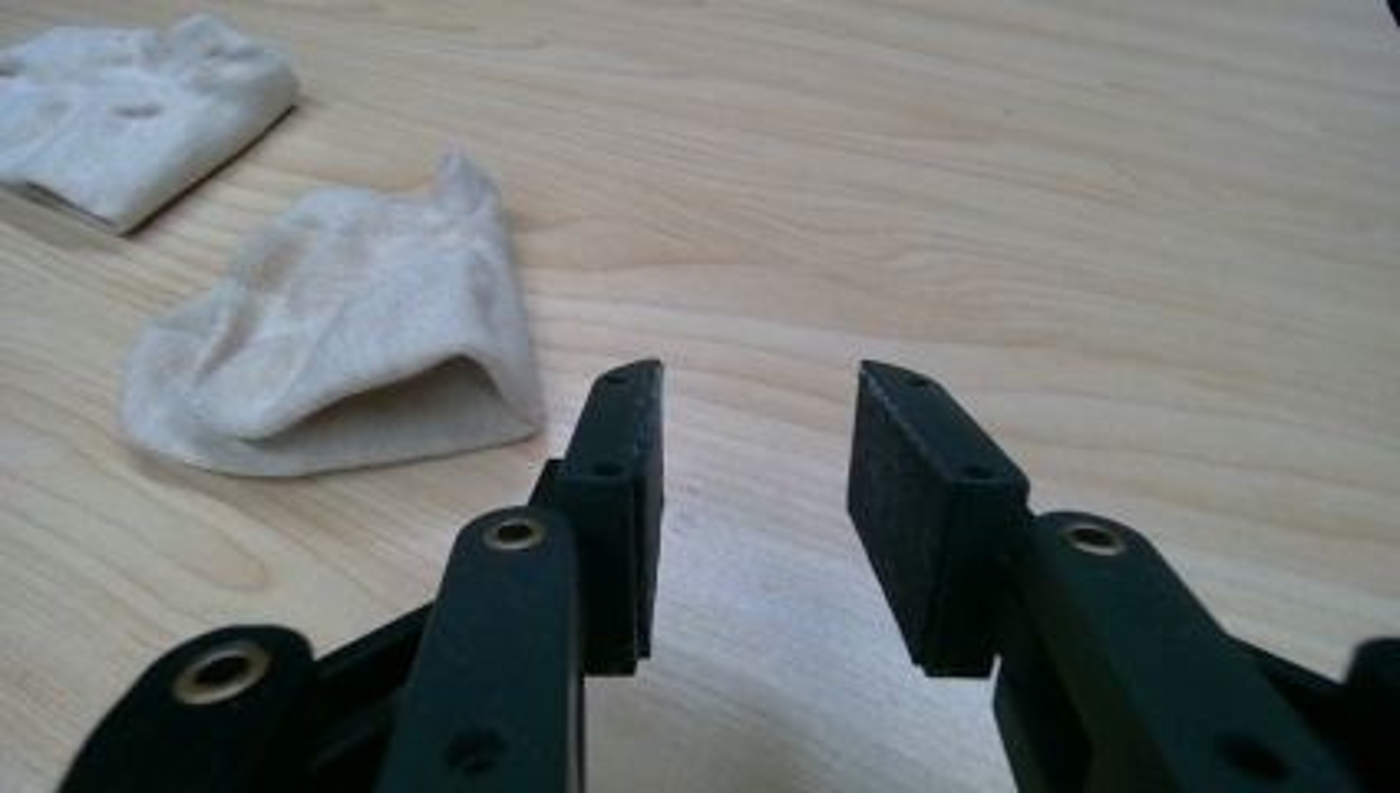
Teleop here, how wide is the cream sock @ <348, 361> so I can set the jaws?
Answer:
93 millimetres
